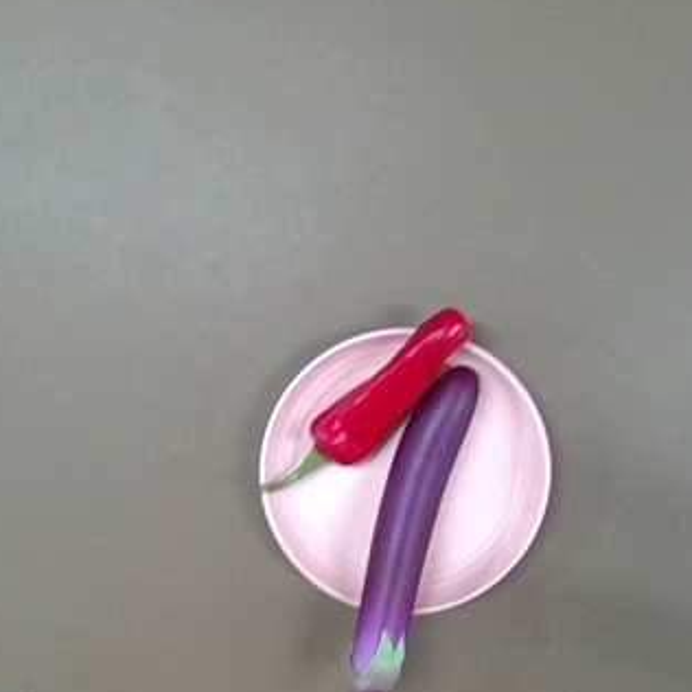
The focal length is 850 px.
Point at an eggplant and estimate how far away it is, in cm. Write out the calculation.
Position in the image: (439, 421)
Edge pixels: (372, 538), (425, 553)
Size in the image = √((425 - 372)² + (553 - 538)²) = 55 px
Physical size ≈ 3.6 cm
Distance from the camera = focal length × physical size / size in the image = 850 × 3.6 / 55 = 55.6 cm
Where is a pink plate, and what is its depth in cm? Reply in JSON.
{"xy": [498, 491], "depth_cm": 60.0}
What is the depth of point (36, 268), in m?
0.60
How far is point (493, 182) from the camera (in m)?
0.58
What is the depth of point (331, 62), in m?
0.57
